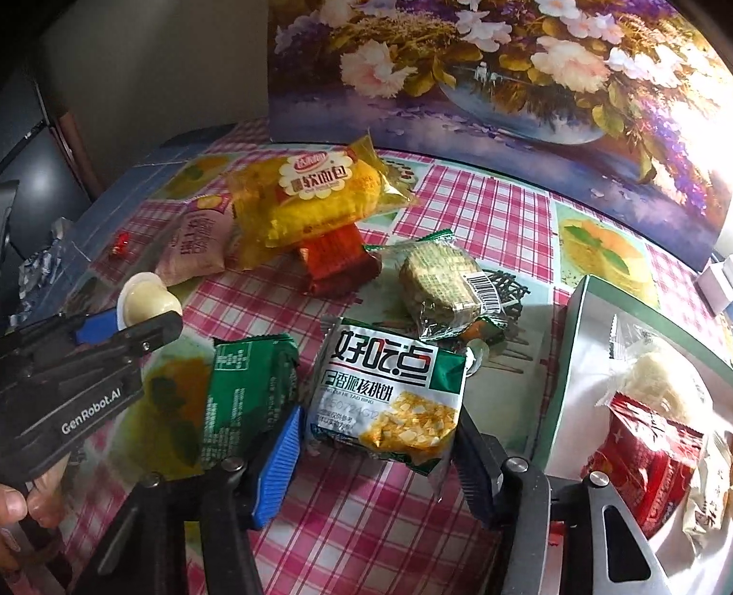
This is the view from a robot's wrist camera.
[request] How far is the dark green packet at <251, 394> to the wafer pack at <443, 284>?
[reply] roughly 0.110 metres
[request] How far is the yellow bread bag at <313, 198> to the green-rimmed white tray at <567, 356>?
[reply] roughly 0.159 metres
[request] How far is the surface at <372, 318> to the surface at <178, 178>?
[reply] roughly 0.389 metres
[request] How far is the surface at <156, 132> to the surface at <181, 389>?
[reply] roughly 0.828 metres
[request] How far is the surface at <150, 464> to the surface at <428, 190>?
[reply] roughly 0.302 metres
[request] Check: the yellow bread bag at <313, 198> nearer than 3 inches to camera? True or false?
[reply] false
